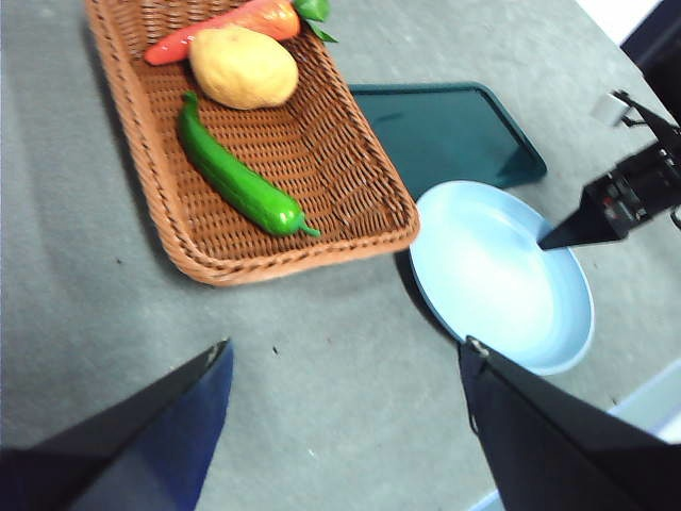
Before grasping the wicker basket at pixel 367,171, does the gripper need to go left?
nope
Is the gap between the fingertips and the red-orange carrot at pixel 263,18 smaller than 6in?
nope
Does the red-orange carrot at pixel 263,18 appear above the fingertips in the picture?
Yep.
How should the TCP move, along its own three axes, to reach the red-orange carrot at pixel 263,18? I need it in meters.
Go 0.074m left, 0.118m up and 0.355m forward.
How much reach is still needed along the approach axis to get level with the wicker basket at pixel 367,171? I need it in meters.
Roughly 0.298m.
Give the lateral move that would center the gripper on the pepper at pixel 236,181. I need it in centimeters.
Around 8.3cm left.
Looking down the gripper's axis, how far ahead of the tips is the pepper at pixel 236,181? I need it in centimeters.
24.0cm or so.
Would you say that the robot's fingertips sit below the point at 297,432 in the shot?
Nope.
